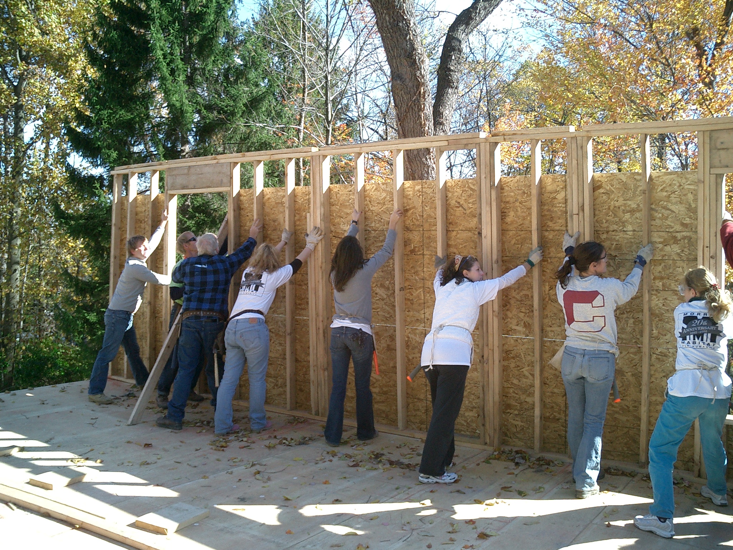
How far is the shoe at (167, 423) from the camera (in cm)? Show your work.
Opposite edges: (156, 420), (182, 426)
True span parallel to the image plane ≈ 23.2 cm
Span in pixels = √((182 - 156)² + (426 - 420)²) = 27 px
Focal length ≈ 740 px
Depth = focal length × true span / span in pixels = 740 × 23.2 / 27 = 635.9 cm
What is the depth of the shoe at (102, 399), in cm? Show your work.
Opposite edges: (88, 398), (113, 399)
True span parallel to the image plane ≈ 25.3 cm
Span in pixels = √((113 - 88)² + (399 - 398)²) = 25 px
Depth = focal length × true span / span in pixels = 740 × 25.3 / 25 = 748.9 cm
